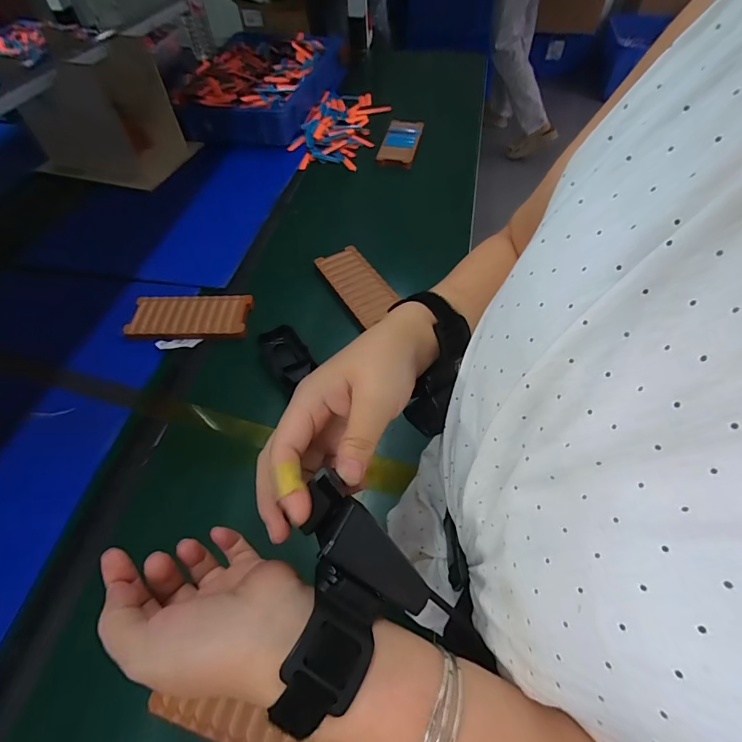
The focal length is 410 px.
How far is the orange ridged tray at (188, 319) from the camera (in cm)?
60.6
